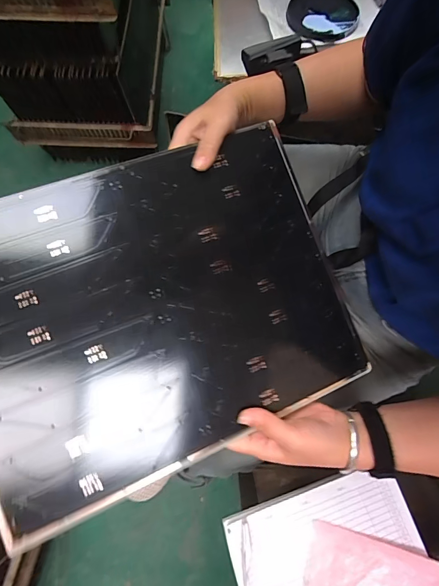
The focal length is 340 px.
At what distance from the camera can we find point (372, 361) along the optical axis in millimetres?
514

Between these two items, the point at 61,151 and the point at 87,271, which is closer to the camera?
the point at 87,271

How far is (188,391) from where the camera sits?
0.357m

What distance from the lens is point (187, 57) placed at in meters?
1.172

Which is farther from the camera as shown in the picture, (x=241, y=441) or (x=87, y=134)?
(x=87, y=134)

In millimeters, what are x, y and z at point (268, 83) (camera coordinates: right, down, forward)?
(56, -245, 369)

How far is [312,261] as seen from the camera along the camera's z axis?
1.250ft

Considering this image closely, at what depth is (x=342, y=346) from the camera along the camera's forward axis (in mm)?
390

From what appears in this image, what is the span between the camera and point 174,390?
0.355 metres

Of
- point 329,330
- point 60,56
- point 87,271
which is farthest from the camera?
point 60,56

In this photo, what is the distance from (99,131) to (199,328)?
75.0 cm

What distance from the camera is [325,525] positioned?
17.47 inches

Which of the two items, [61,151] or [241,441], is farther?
[61,151]

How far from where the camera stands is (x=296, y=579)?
0.433 metres

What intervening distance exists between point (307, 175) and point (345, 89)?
15.5 cm

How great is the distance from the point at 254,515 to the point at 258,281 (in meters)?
0.288

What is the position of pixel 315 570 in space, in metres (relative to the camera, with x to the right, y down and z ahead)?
(0.110, 0.311, 0.433)

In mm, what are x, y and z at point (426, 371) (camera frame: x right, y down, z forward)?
(315, 115, 538)

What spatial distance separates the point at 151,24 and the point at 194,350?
114.1 cm

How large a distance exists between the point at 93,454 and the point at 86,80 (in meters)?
0.744

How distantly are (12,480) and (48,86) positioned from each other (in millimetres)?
772

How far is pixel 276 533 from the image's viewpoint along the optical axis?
0.440m

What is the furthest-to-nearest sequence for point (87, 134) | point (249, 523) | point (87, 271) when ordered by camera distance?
point (87, 134)
point (249, 523)
point (87, 271)
